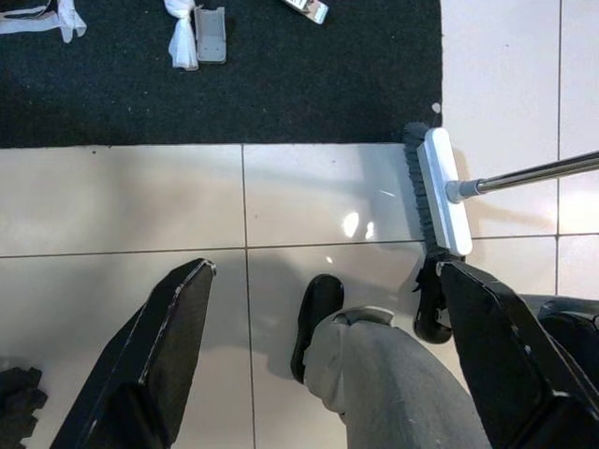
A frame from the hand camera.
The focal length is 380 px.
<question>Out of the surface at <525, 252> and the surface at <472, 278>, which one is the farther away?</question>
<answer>surface at <525, 252></answer>
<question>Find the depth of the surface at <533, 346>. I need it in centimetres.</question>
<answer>7.2</answer>
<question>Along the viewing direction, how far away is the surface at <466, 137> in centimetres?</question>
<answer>68.5</answer>
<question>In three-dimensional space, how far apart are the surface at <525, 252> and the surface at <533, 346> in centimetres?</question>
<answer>74.2</answer>
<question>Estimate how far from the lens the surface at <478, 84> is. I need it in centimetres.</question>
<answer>67.9</answer>
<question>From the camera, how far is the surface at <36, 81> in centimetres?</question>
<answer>61.3</answer>
